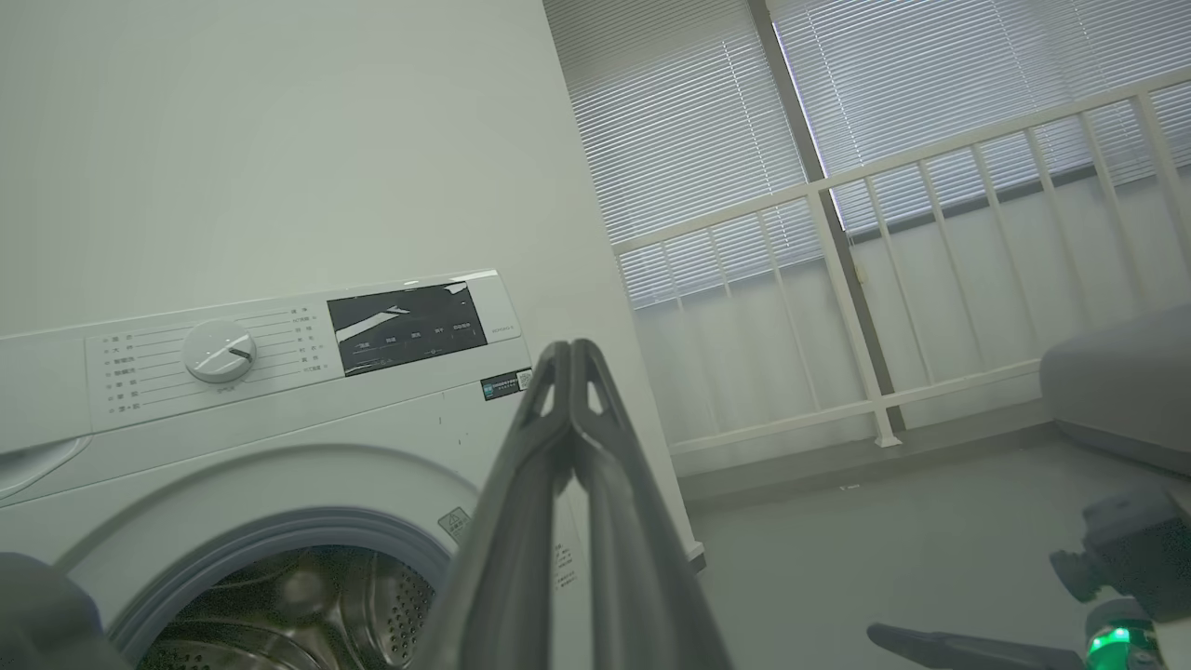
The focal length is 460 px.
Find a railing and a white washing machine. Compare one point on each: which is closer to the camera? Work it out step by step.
Railing: at (878, 401), depth ≈ 172.9 cm
White washing machine: at (234, 434), depth ≈ 39.3 cm
Comparison: 39.3 < 172.9
Closer: white washing machine
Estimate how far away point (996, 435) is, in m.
1.482
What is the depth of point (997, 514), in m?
1.105
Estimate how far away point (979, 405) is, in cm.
165.7
